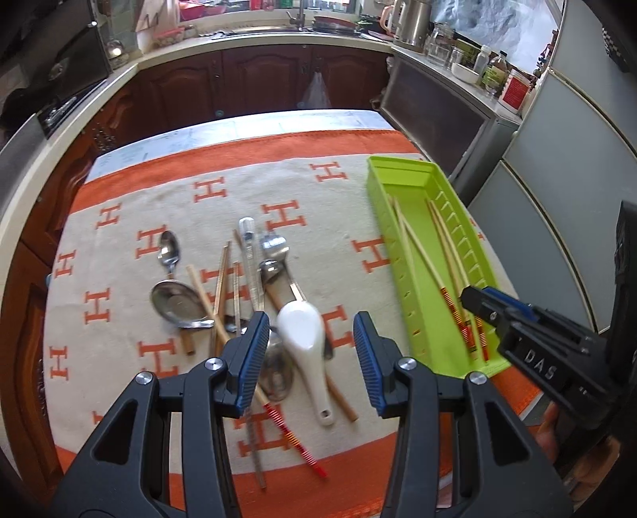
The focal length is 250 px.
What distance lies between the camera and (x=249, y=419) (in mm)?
172

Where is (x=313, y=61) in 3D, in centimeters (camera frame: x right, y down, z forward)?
(0.5, -78.0, 79.1)

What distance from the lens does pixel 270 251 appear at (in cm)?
24.8

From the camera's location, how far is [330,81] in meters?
0.89

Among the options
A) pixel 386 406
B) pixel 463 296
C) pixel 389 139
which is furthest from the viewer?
pixel 389 139

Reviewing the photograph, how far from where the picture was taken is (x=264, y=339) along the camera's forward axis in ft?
0.35

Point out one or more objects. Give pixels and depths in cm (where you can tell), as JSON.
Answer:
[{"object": "pale counter", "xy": [278, 38]}, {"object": "white ceramic spoon", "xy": [304, 332], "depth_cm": 20.1}, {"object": "green tray", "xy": [402, 255], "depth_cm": 23.4}, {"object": "chopstick", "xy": [264, 402], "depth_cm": 17.2}]

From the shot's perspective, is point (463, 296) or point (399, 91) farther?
point (399, 91)

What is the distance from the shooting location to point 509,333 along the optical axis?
8.6 cm

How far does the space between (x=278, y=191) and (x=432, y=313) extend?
24.3 cm

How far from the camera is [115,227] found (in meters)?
0.26

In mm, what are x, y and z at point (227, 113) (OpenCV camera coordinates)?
(-362, -590, 894)

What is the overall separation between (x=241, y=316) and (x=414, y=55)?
1.08m

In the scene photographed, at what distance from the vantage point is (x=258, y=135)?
394 mm

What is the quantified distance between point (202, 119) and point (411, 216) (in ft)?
3.21

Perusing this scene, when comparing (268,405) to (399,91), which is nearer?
(268,405)

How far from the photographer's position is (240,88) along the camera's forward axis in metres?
0.82

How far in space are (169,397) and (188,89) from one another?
1.07 metres
